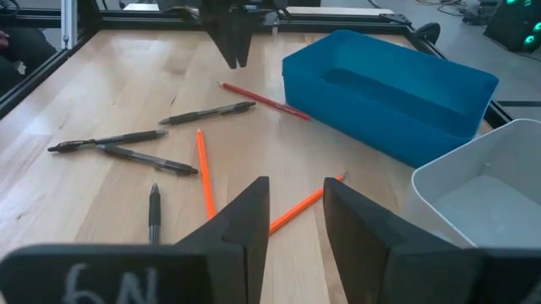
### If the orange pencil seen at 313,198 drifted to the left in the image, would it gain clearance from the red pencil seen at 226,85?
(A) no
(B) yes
(A) no

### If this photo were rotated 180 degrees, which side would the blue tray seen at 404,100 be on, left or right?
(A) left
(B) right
(A) left

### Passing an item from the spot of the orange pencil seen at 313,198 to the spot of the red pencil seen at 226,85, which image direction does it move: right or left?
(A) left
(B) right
(A) left

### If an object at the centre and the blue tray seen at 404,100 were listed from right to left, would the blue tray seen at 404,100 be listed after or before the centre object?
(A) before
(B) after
(A) before

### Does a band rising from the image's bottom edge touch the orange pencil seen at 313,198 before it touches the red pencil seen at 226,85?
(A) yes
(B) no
(A) yes

